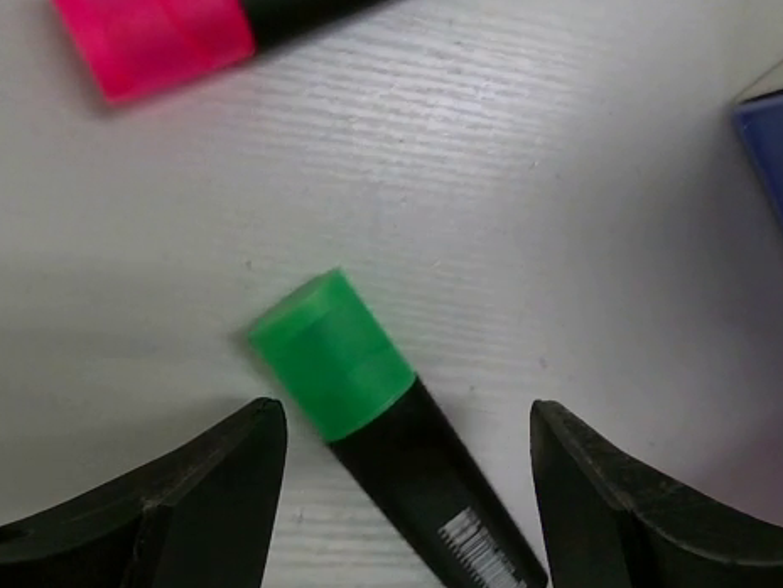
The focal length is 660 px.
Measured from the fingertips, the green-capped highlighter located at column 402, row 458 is 0.016 m away.
